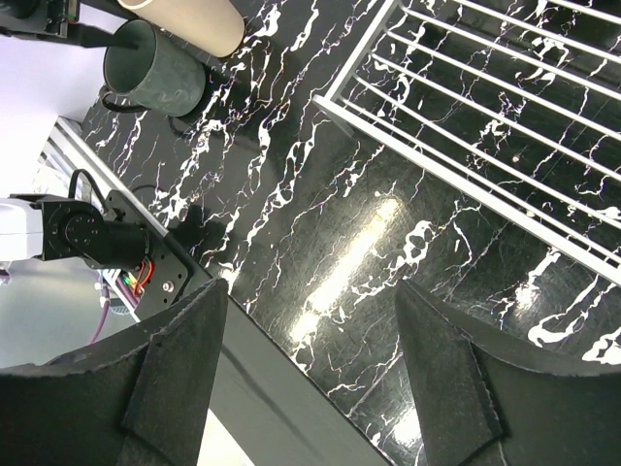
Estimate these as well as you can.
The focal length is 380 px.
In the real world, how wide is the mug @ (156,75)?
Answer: 118 mm.
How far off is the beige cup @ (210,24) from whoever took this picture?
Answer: 425 mm.
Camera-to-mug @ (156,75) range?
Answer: 424 mm.
